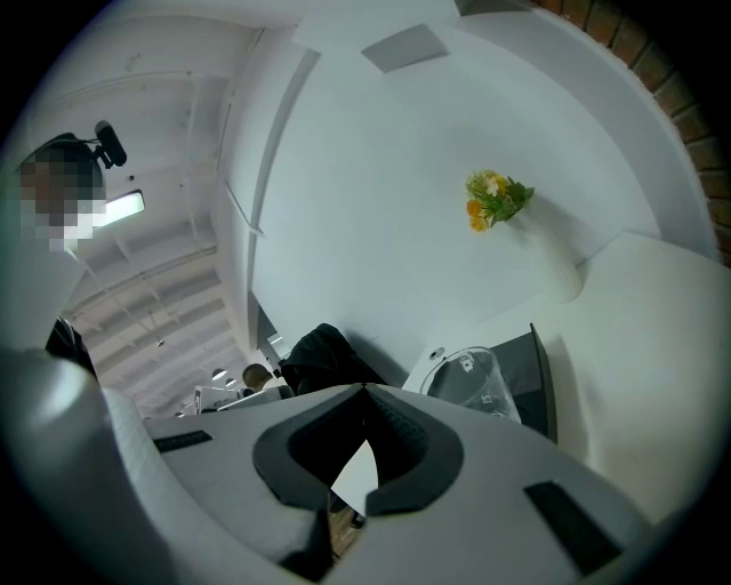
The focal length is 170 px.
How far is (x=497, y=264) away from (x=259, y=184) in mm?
1352

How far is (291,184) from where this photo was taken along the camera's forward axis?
80.9cm

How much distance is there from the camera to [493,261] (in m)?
0.437

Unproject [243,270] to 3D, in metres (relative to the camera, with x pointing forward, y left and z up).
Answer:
(1.643, 1.319, 0.270)

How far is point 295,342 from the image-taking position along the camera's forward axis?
1.625m

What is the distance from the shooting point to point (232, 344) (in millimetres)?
5051

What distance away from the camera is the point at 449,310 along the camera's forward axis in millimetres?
584

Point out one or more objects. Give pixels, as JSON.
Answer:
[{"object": "cup", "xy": [471, 381]}]

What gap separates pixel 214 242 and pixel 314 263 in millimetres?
2494

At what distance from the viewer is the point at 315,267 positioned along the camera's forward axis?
0.953 meters

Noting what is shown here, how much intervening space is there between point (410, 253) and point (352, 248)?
0.888 feet

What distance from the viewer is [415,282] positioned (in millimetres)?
628

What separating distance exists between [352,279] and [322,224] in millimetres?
306

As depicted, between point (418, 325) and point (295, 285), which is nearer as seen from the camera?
point (418, 325)

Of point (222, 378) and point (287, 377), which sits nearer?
point (287, 377)

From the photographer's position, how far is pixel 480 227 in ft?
1.007

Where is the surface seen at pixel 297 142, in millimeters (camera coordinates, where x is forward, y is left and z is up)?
(671, 343, 773)

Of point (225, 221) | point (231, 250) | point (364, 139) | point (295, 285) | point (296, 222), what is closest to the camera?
point (364, 139)
